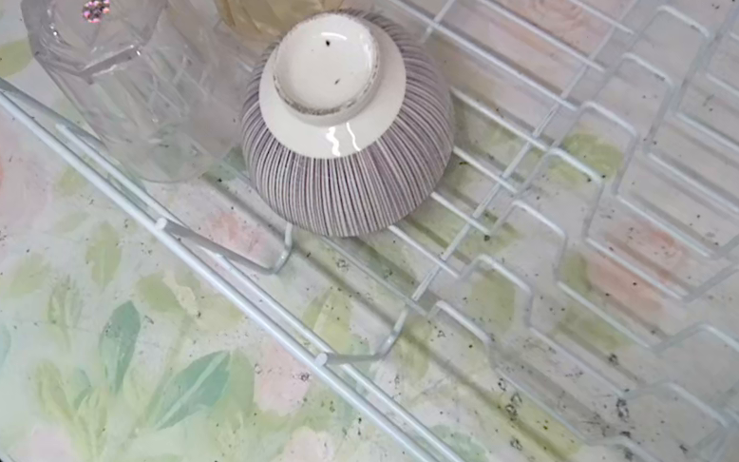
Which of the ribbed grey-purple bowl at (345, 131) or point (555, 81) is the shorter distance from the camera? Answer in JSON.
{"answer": "ribbed grey-purple bowl at (345, 131)"}
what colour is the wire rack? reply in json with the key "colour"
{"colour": "white"}
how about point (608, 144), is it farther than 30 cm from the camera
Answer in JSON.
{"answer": true}
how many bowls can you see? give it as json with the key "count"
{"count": 1}
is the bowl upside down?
yes, it's upside down
